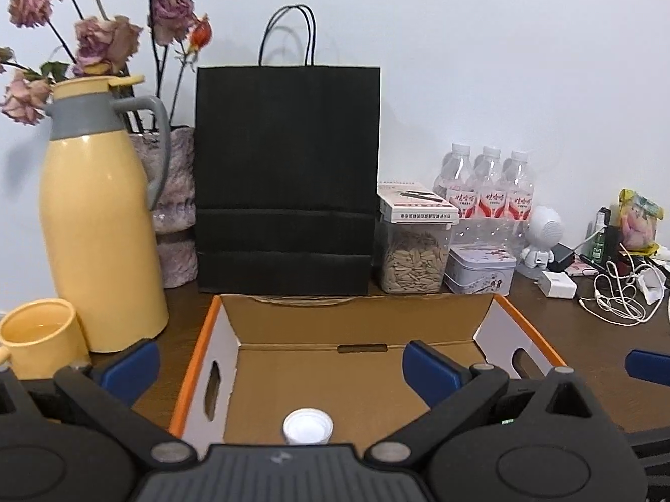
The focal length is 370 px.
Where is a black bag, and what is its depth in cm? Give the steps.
Location: (287, 179)
Edge pixels: (195, 148), (377, 152)
Size in pixels = sqrt((377 - 195)^2 + (152 - 148)^2) = 182 px
Actual size: about 24.5 cm
Depth = focal length * actual size / size in pixels = 370 * 24.5 / 182 = 49.8 cm
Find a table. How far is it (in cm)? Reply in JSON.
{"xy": [181, 309], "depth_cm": 50.4}
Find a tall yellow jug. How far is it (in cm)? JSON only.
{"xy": [101, 234], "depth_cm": 35.9}
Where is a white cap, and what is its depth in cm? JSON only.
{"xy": [308, 426], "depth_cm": 28.9}
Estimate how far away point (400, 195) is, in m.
0.504
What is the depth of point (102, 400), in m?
0.075
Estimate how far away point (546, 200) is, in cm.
59.7
